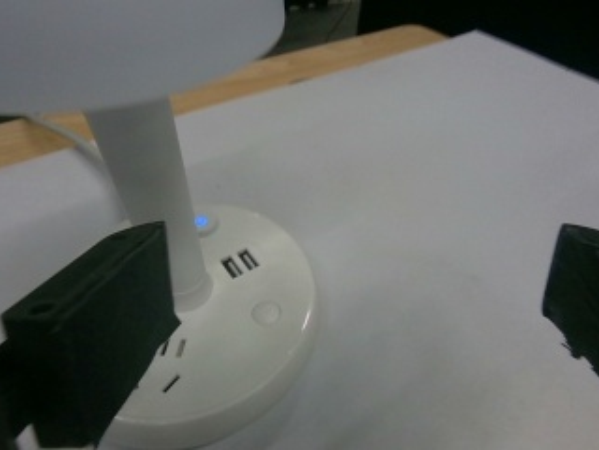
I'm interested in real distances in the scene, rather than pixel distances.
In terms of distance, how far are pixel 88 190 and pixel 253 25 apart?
0.22m

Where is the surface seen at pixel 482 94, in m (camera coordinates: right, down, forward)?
(0.178, -0.127, 0.386)

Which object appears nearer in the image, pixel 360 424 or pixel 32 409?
pixel 32 409

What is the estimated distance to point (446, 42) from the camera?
0.48 meters

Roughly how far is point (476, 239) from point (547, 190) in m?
0.09

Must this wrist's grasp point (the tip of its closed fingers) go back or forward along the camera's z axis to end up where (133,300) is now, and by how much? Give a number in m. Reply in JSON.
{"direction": "back", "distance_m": 0.033}

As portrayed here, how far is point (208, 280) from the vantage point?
17.7 cm

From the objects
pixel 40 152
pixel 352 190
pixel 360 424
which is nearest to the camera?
pixel 360 424

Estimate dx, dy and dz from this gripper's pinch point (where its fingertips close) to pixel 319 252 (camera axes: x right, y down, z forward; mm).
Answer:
(-4, 9, 124)

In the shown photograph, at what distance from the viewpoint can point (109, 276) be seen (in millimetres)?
72

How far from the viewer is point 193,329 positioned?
0.547 ft

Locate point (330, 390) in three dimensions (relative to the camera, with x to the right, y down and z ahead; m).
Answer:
(0.014, 0.074, 0.179)

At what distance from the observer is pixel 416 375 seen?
185mm

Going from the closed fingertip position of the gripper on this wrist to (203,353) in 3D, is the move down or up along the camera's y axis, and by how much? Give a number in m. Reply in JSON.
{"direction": "down", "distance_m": 0.044}

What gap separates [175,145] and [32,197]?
18.9 centimetres

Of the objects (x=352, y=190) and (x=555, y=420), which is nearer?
(x=555, y=420)

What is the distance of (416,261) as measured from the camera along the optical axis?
233mm

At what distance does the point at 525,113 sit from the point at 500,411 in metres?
0.29

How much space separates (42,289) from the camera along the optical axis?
68 millimetres

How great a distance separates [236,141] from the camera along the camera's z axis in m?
0.31

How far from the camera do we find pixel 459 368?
188mm

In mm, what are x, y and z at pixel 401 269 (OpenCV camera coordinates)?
(58, 25, 229)

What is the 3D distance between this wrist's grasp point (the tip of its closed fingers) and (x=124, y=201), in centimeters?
7.7

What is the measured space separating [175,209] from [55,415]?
8.1 centimetres

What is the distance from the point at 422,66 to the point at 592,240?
39.7 centimetres

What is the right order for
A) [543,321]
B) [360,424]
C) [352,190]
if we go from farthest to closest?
[352,190], [543,321], [360,424]

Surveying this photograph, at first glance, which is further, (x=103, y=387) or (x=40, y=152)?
(x=40, y=152)
